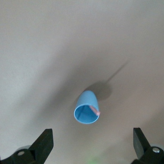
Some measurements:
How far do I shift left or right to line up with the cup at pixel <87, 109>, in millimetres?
left 38

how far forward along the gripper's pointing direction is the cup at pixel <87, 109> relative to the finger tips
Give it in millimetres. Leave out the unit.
308

